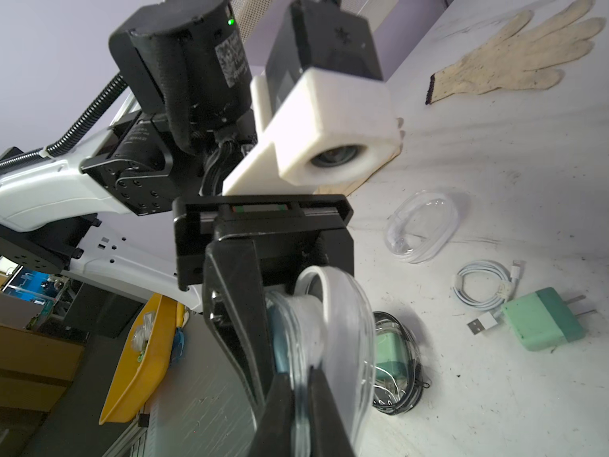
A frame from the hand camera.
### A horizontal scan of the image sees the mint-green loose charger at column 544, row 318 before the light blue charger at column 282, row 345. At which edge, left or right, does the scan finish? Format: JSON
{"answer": "left"}

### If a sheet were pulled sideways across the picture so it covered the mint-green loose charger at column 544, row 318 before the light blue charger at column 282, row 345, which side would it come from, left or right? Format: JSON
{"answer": "right"}

